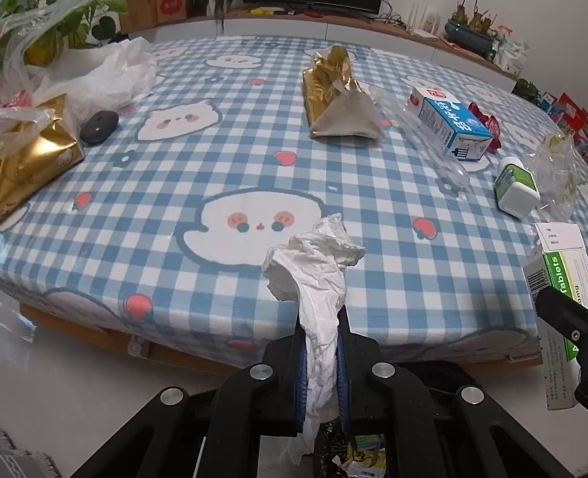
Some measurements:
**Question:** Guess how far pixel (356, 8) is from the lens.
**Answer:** 113.5 cm

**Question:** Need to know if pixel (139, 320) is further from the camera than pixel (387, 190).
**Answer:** No

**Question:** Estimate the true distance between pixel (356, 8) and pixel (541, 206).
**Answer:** 147.3 cm

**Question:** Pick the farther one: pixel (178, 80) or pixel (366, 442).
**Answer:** Pixel (366, 442)

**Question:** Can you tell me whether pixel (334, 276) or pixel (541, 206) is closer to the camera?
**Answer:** Pixel (334, 276)

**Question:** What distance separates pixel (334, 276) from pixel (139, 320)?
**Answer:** 15.3 cm

